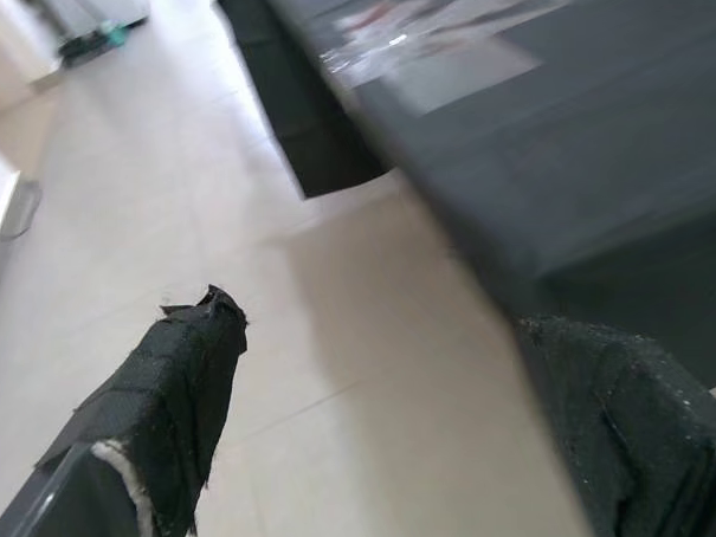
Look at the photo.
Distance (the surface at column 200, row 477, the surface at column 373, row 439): 79.7 cm
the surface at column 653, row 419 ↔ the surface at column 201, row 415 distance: 6.7 cm
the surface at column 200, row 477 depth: 7.9 cm
